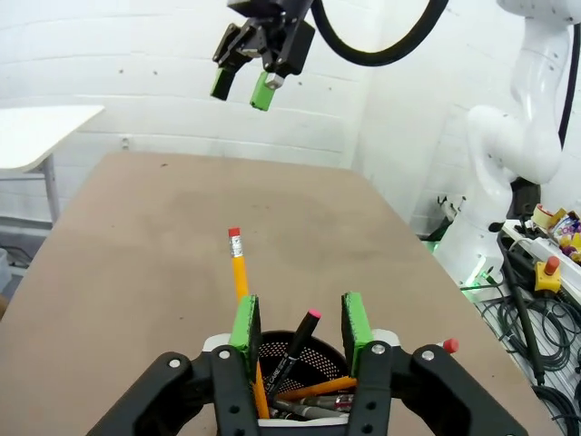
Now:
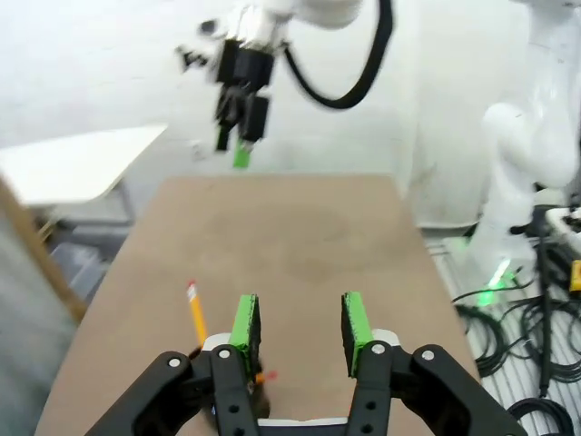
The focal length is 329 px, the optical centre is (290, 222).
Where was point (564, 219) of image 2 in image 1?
[516, 228]
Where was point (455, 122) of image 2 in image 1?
[396, 137]
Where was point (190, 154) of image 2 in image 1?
[118, 147]
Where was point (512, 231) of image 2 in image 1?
[490, 228]
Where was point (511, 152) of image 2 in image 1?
[498, 148]
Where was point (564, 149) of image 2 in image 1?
[551, 147]
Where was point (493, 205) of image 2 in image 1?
[473, 200]
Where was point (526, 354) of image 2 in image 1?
[511, 348]
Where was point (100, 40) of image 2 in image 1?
[47, 11]
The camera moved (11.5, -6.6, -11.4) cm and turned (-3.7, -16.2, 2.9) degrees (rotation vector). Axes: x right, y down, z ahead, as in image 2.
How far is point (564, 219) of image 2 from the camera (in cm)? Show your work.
Match in image 1: (516, 228)
Lens distortion: too large to triangulate
Depth ≈ 75.3 cm
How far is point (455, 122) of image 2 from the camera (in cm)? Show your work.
Match in image 1: (396, 137)
Lens distortion: too large to triangulate
Depth ≈ 153.7 cm
